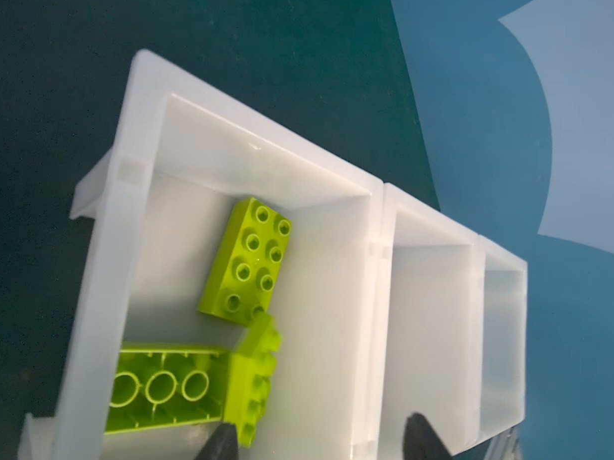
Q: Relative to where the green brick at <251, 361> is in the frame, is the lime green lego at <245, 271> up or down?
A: up
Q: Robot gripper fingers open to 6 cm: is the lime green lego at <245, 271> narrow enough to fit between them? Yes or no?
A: yes
